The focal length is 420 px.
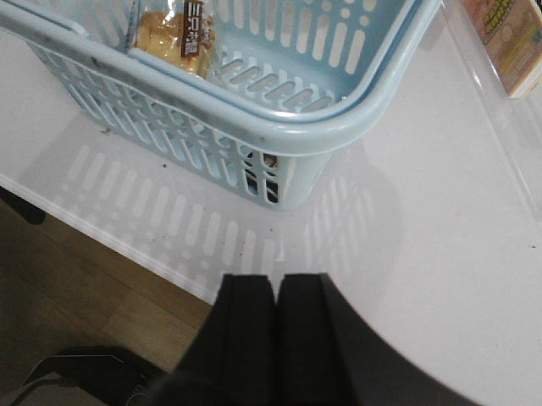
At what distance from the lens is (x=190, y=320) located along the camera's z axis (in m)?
1.13

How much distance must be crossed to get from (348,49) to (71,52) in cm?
25.9

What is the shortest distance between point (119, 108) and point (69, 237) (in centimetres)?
100.1

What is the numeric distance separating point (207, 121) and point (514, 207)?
0.32m

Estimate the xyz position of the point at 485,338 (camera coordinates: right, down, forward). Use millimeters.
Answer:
(180, 121, 349)

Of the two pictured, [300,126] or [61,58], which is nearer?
[300,126]

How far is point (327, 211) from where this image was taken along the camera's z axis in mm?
398

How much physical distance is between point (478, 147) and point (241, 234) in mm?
258

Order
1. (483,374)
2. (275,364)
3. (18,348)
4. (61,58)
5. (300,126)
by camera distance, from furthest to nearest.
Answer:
(18,348), (483,374), (61,58), (300,126), (275,364)

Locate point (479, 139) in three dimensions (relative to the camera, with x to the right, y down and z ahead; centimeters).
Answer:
(21.9, -5.5, 43.5)

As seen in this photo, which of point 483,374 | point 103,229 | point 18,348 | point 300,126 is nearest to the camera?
point 300,126

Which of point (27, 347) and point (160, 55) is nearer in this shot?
point (160, 55)

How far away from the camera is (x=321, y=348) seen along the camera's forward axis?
0.279 feet

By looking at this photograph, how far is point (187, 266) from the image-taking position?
373mm

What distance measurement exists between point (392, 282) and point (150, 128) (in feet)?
0.83

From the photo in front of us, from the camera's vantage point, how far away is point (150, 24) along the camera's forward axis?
42.9 centimetres

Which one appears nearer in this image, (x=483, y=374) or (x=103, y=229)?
(x=483, y=374)

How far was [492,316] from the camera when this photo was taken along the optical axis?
0.36 m

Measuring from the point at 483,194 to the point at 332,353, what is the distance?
0.38 m

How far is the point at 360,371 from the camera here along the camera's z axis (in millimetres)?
73

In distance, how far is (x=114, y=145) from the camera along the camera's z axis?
42.7 cm

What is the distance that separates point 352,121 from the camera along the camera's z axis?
220 millimetres

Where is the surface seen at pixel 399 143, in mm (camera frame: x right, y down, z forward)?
(135, -51, 432)
